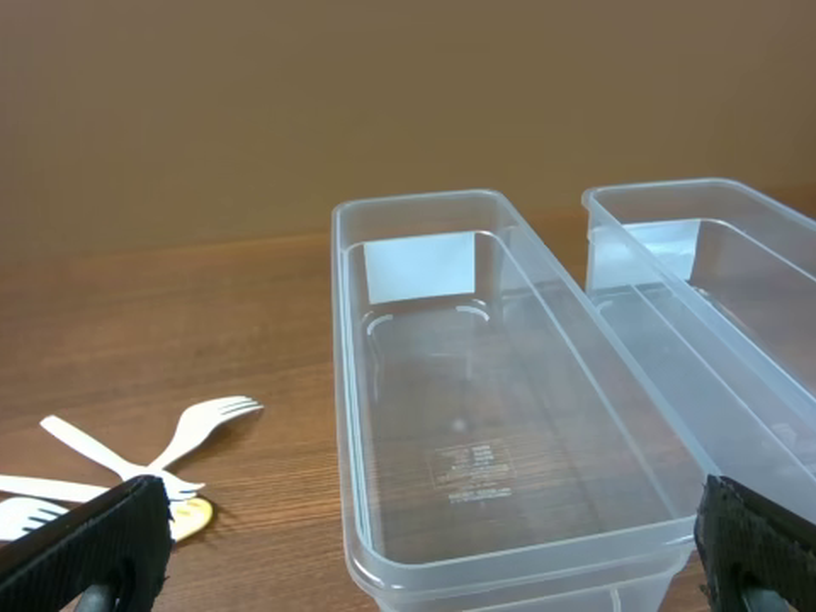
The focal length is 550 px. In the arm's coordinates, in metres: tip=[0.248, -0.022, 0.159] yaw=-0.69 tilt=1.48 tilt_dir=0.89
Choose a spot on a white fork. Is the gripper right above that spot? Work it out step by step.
White fork: pixel (17, 515)
Spot straight below the gripper: below the image
Error right in the image ~ -0.226 m
Error up in the image ~ 0.123 m
Image right, in the arm's axes = (cos(yaw), sin(yaw)) = (cos(-0.69), sin(-0.69)) = (0.771, -0.637)
Image up, in the arm's axes = (-sin(yaw), cos(yaw)) = (0.637, 0.771)
Move = error right * image right + error up * image up = -0.226 * (0.771, -0.637) + 0.123 * (0.637, 0.771) = (-0.096, 0.239) m
Goal = tip + move = (0.248, -0.022) + (-0.096, 0.239) = (0.152, 0.217) m
Length of the move = sqrt((-0.096)**2 + 0.239**2) = 0.258 m
Lined up (within 0.02 m)? 0.258 >= 0.02, so no
